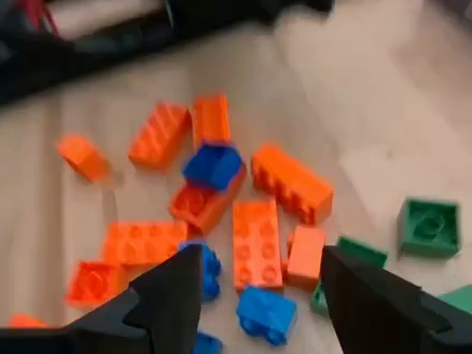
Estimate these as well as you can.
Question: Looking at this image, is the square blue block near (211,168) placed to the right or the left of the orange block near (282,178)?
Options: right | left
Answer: left

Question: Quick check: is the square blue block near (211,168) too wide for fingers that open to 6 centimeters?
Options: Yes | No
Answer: No

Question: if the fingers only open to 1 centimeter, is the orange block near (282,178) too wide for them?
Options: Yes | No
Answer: Yes

